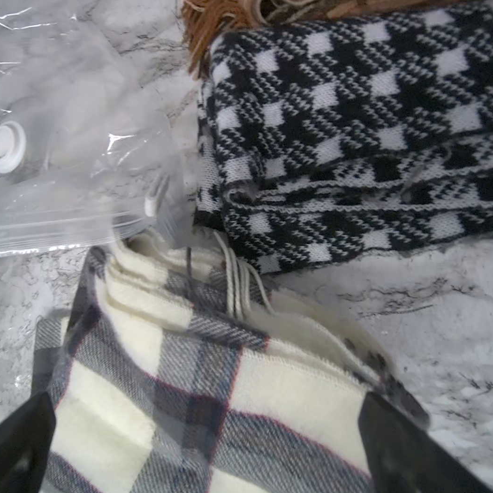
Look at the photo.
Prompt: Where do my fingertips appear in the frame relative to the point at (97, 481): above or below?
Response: Above.

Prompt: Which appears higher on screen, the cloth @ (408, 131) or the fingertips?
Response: The cloth @ (408, 131).

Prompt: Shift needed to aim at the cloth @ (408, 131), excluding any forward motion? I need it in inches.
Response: 5.3 inches to the right, 2.1 inches up.

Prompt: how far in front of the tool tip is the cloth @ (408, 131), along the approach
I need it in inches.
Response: 6.5 inches.

